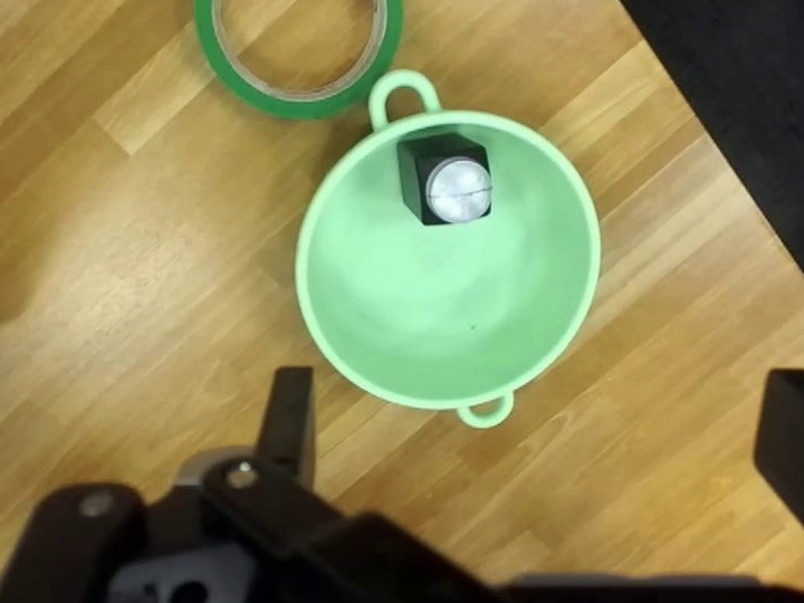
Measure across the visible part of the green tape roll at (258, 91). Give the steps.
Real size ≈ 9.8 cm
Edge pixels: (194, 8), (402, 8)
Apparent size = 402 - 194 = 208 px
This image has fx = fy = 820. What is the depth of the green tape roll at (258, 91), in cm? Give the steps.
Depth = focal length * real size / apparent size = 820 * 9.8 / 208 = 38.6 cm
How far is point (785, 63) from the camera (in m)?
1.258
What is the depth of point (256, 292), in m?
0.454
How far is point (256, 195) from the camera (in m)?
0.437
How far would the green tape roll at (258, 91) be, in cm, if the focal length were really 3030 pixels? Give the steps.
Depth = focal length * real size / apparent size = 3030 * 9.8 / 208 = 142.8 cm
